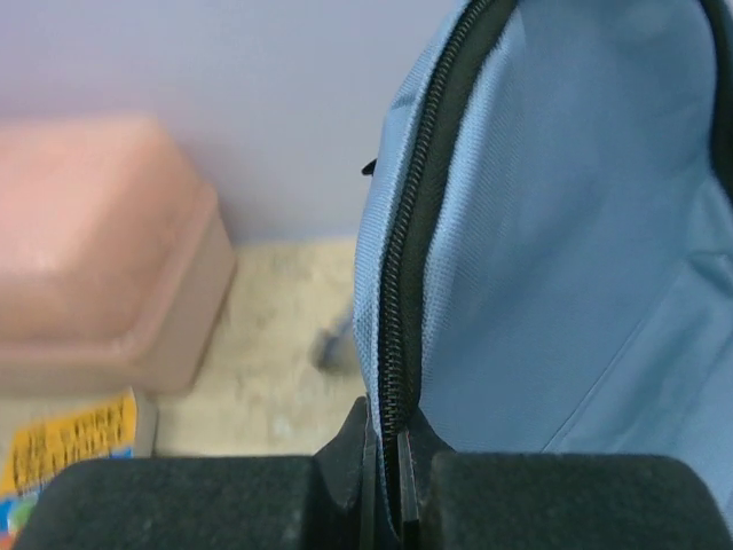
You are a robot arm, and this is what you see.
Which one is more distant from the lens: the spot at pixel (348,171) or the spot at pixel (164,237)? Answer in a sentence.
Of the spot at pixel (348,171) and the spot at pixel (164,237), the one farther from the camera is the spot at pixel (348,171).
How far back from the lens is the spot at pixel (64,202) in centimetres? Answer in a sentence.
Judging by eye, the spot at pixel (64,202) is 39.9 centimetres from the camera.
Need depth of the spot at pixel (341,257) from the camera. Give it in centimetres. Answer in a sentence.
Relative to the camera, the spot at pixel (341,257) sits at a depth of 60.0 centimetres.
